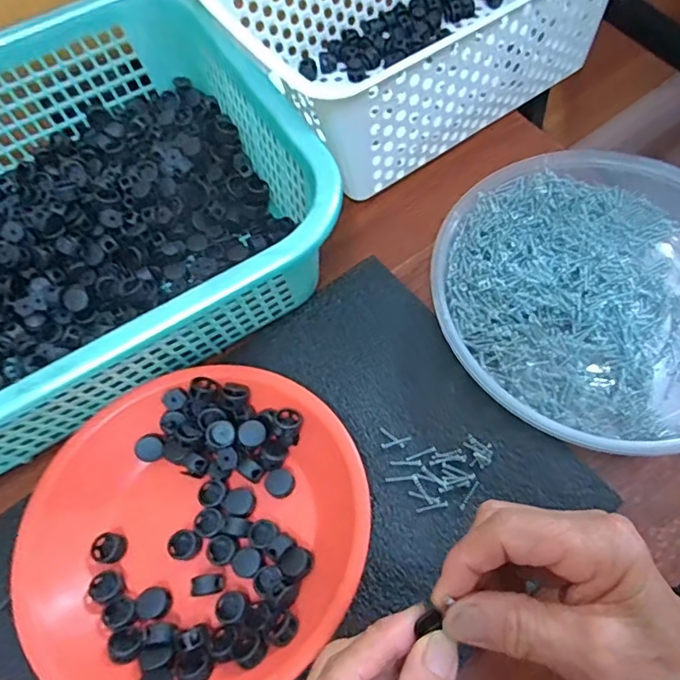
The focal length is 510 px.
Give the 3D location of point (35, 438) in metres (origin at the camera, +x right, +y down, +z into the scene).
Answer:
(-0.186, 0.064, 0.356)

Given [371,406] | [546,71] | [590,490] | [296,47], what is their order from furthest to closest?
1. [296,47]
2. [546,71]
3. [371,406]
4. [590,490]

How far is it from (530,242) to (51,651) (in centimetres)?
38.5

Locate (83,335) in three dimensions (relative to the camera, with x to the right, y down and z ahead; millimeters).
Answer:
(-175, 0, 400)

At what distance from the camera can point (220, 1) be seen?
45.4cm

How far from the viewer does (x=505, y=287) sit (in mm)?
349

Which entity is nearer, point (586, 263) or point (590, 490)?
point (590, 490)

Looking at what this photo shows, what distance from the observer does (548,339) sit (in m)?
0.337

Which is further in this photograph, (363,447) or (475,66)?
(475,66)

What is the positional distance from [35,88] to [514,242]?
38.9 centimetres

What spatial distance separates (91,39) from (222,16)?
101 millimetres

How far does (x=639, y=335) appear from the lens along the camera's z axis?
1.077ft

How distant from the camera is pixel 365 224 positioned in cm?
44.8

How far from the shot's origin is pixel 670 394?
1.020ft

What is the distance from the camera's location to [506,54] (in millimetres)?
390

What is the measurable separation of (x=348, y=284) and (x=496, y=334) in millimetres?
121

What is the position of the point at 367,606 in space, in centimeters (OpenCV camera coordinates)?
(1.8, 15.4, 28.8)

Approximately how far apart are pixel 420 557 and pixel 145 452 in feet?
0.610

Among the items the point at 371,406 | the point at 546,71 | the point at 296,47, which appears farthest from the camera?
the point at 296,47

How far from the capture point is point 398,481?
1.038 feet

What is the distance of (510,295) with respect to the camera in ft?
1.136

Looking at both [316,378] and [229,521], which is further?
[316,378]

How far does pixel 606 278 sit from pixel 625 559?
0.750 feet
